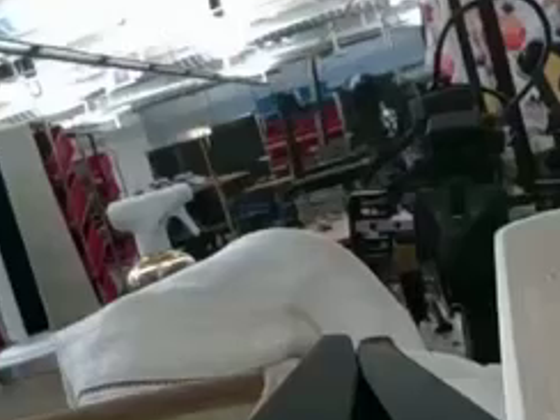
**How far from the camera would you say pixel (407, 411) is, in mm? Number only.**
77

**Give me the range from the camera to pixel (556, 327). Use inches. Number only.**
11.8

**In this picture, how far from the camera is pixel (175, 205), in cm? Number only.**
76.3

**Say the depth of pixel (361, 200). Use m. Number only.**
0.638

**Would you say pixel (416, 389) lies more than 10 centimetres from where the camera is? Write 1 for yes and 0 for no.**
0

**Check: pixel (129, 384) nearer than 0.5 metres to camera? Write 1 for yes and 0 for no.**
1

